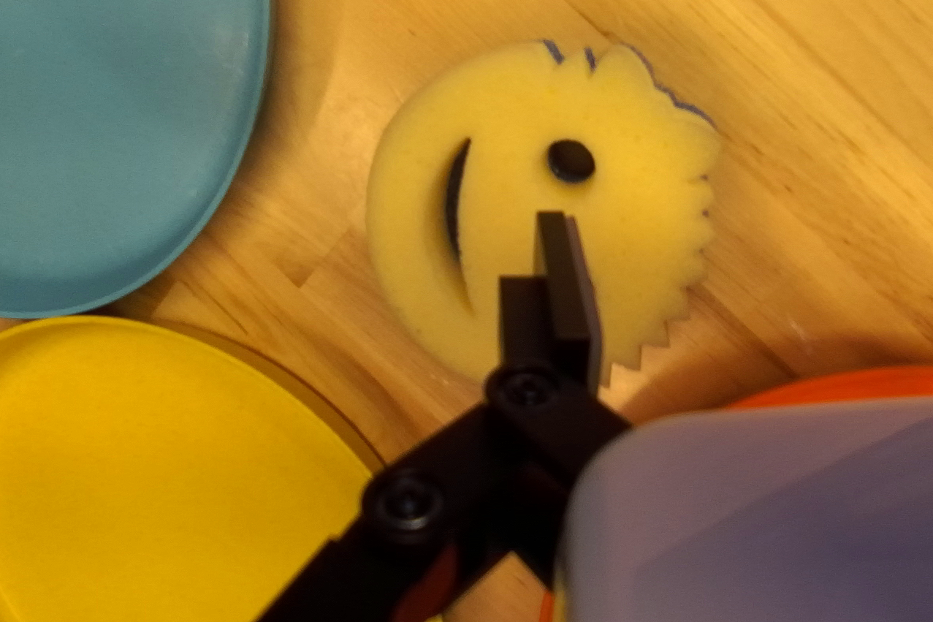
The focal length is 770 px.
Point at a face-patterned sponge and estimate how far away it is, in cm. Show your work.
Location: (432, 184)
Opposite edges: (367, 205), (708, 219)
Size in the image = sqrt((708 - 367)**2 + (219 - 205)**2) = 341 px
Actual size ~ 9.8 cm
Depth = focal length * actual size / size in the image = 770 * 9.8 / 341 = 22.1 cm
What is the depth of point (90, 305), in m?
0.284
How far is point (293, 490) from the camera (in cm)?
31.3
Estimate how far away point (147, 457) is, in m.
0.328
